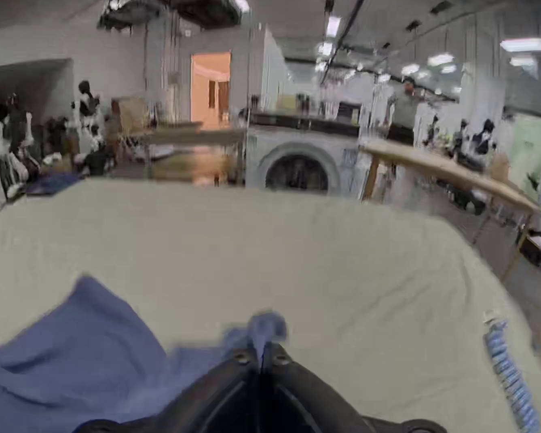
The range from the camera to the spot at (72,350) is 0.20 meters.
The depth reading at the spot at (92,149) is 2.86 meters.
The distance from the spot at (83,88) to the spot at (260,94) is 4.12 meters.
